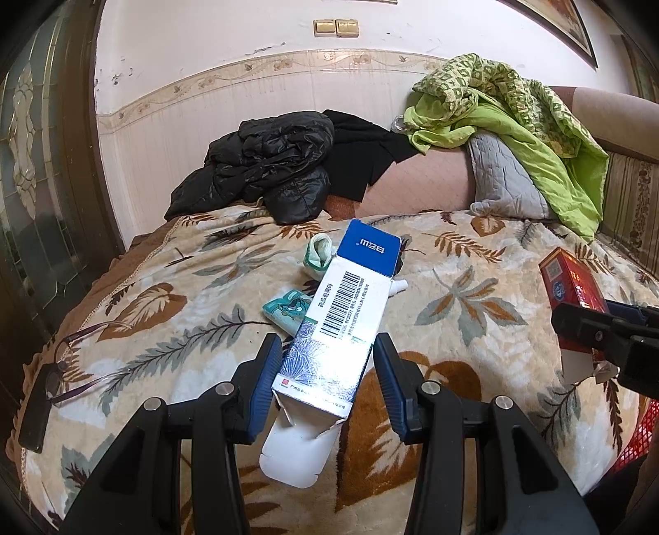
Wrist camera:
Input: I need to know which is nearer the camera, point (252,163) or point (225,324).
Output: Should be point (225,324).
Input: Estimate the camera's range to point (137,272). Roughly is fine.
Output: Looks like 43 cm.
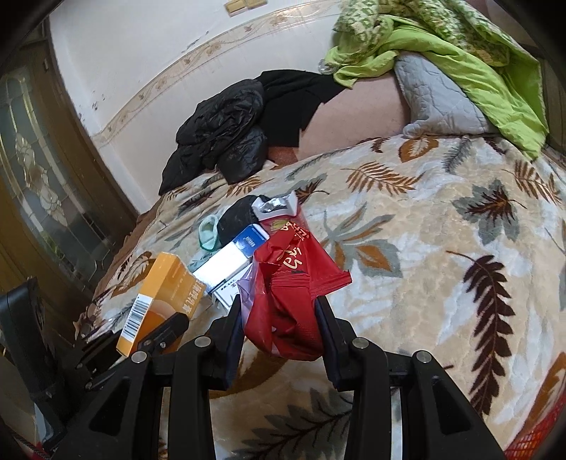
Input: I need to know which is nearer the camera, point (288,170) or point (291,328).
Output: Should be point (291,328).
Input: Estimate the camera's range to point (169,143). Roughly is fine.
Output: Looks like 90 cm.
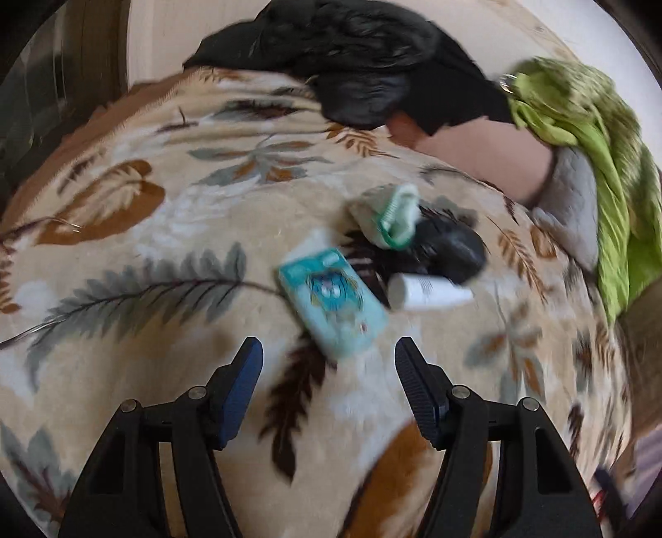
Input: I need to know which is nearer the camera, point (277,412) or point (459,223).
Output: Should be point (277,412).
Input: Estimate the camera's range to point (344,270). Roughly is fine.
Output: Looks like 19 cm.
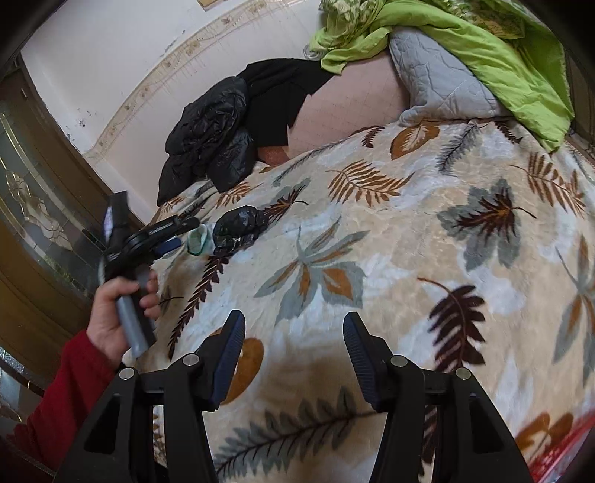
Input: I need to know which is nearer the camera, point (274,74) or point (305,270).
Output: Should be point (305,270).
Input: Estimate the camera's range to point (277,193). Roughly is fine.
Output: Looks like 48 cm.
